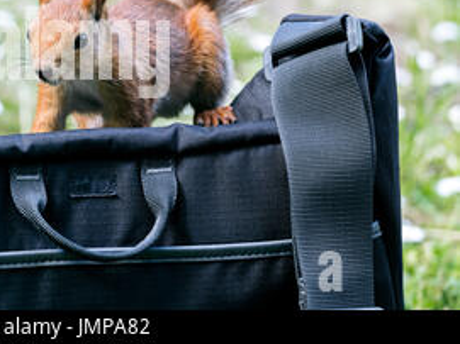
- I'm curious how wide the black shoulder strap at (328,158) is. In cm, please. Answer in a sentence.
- The real-world width of the black shoulder strap at (328,158) is close to 4.4 centimeters.
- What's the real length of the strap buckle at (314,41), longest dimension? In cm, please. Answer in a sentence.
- The true length of the strap buckle at (314,41), not its pixel size, is 5.4 centimeters.
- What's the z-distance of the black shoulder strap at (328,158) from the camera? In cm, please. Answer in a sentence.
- In this image, the depth of the black shoulder strap at (328,158) is roughly 78.0 centimeters.
